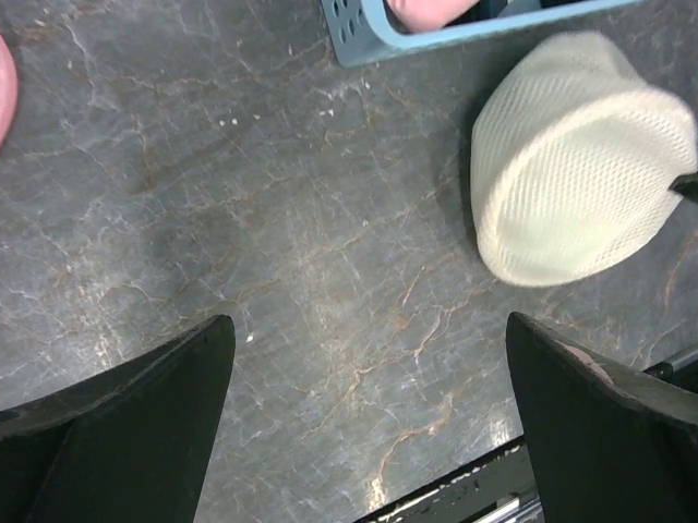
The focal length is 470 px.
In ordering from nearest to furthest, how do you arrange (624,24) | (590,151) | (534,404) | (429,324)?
(534,404)
(590,151)
(429,324)
(624,24)

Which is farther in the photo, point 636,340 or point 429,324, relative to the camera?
point 636,340

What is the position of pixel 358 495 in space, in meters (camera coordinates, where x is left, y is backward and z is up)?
(-0.007, -0.343, -0.171)

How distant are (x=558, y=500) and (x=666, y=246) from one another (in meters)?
0.427

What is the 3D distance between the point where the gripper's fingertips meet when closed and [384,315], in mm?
186

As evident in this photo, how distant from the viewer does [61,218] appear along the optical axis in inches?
10.08

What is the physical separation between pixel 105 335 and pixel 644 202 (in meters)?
0.353

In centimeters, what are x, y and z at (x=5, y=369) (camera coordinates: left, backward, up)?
(18.0, -25.6, -5.7)

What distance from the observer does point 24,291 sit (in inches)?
10.01

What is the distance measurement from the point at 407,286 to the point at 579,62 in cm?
18.6

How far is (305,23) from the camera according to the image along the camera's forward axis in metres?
0.289

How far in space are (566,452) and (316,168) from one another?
0.237m

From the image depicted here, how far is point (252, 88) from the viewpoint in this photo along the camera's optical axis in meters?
0.283

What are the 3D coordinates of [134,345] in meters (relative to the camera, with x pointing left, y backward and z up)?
(0.123, -0.277, -0.049)

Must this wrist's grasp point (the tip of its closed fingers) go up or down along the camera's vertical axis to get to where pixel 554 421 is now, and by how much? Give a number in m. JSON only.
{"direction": "down", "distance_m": 0.018}

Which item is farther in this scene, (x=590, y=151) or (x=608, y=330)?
(x=608, y=330)

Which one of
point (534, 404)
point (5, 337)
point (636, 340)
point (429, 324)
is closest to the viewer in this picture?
point (534, 404)

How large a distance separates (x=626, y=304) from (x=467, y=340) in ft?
0.589

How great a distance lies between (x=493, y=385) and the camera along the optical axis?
0.377 meters

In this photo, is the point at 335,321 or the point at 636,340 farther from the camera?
the point at 636,340

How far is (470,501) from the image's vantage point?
1.257ft

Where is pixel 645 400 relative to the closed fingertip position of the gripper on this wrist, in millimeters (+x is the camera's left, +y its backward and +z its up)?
(-43, 74, -4)

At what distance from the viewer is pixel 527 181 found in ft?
0.964

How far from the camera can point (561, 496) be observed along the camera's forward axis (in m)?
0.102

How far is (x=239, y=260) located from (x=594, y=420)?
0.778 feet

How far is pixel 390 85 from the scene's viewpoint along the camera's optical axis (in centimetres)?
31.4

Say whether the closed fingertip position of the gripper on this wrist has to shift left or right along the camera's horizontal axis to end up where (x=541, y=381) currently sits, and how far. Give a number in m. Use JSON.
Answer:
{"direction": "right", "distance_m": 0.041}
